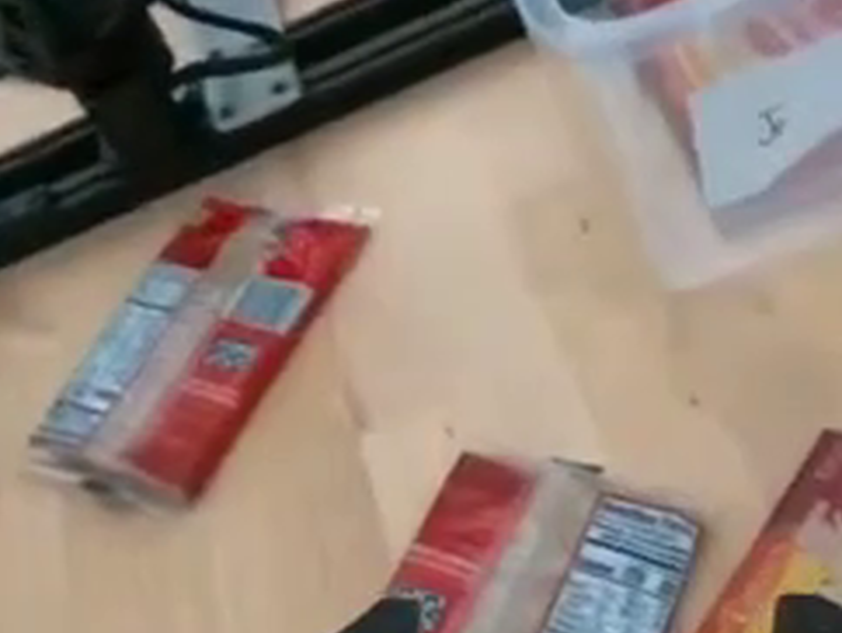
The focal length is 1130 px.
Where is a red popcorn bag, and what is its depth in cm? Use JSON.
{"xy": [207, 332], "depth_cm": 52.6}
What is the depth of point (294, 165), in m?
0.591
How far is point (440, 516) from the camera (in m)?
0.431
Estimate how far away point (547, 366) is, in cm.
47.1
